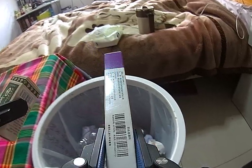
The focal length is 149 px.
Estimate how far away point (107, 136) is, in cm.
10.5
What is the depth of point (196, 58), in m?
0.539
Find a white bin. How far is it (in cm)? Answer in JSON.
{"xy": [179, 129], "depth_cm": 18.0}
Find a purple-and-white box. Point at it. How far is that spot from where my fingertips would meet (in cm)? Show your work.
Where the fingertips would meet: pixel (118, 137), depth: about 12.9 cm
Purple-and-white box: pixel (119, 120), depth: about 11.3 cm
Forward = object depth - fingertip depth = 11.3 - 12.9 = -1.6 cm
Right of the fingertips: about 0.0 cm
Down from the fingertips: about -1.9 cm
Straight-line distance = sqrt(forward^2 + right^2 + down^2) = sqrt((-1.6)^2 + 0.0^2 + (-1.9)^2) = 2.5 cm
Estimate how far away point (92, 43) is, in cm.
60.1
